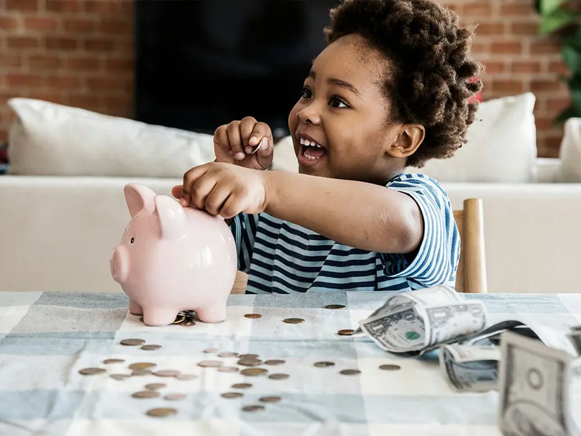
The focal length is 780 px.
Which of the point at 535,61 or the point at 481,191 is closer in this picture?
the point at 481,191

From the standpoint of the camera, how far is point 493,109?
2.19 metres

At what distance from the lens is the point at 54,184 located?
78.1 inches

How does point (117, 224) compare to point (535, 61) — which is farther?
point (535, 61)

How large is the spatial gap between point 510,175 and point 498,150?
8cm

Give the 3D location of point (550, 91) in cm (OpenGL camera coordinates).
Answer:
(158, 77, -477)

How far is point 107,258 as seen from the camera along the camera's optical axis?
208cm

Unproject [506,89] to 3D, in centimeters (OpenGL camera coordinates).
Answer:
(131, 78, -475)

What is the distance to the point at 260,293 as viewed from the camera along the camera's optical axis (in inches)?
51.7

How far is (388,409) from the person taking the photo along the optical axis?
57 centimetres

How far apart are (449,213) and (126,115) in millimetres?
3981

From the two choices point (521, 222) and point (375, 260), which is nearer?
point (375, 260)

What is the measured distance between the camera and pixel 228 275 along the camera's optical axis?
0.84m

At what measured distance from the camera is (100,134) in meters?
2.06

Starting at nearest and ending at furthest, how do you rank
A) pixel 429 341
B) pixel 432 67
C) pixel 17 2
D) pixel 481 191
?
pixel 429 341 → pixel 432 67 → pixel 481 191 → pixel 17 2

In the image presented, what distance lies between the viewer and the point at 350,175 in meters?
1.20

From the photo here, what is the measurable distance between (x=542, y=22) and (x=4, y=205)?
11.5ft

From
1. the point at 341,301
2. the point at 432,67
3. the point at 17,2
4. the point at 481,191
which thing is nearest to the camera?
the point at 341,301

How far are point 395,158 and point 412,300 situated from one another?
532 mm

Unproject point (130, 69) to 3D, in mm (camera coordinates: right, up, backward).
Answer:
(-977, 909, -4766)

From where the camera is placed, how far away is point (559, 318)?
0.81m

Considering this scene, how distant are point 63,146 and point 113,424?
1615mm

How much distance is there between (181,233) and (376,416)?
326 mm
